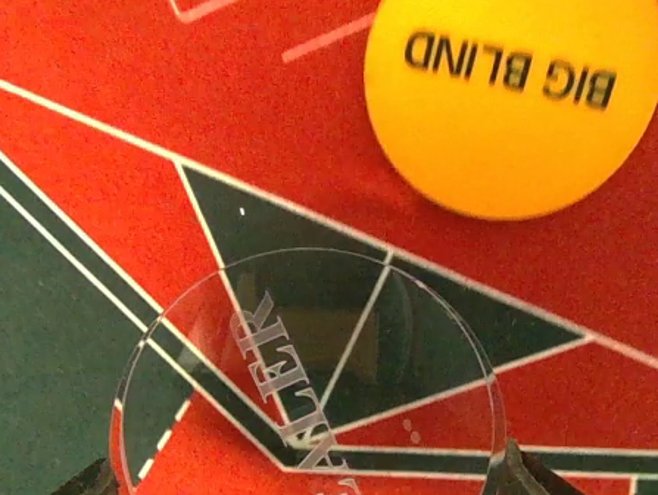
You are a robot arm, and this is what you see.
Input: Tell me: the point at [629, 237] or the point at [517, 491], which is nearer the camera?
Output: the point at [517, 491]
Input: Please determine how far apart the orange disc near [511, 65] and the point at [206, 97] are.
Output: 5.2 centimetres
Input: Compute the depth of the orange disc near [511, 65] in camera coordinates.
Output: 9.6 centimetres
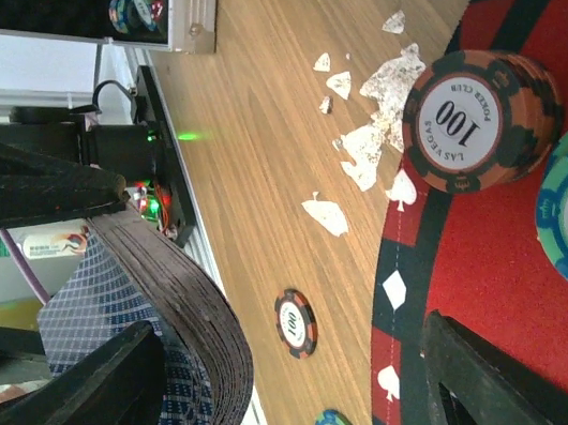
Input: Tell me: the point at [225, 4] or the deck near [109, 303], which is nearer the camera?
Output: the deck near [109, 303]
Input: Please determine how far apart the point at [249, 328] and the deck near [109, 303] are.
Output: 20.4 centimetres
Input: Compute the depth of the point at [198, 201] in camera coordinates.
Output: 36.2 centimetres
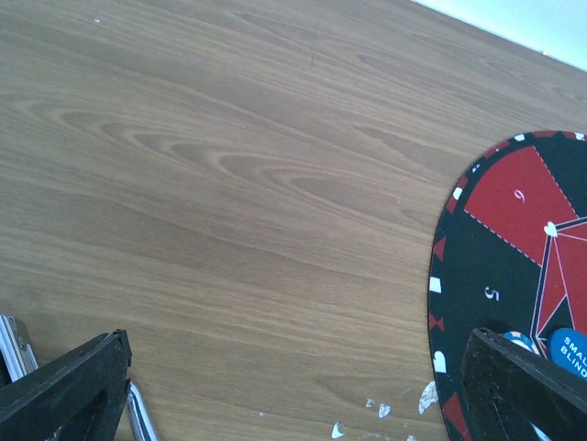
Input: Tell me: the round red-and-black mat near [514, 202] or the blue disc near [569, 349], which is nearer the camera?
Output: the blue disc
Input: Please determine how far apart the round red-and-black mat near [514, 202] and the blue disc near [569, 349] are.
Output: 13.5 centimetres
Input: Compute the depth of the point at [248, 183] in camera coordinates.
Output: 27.7 centimetres
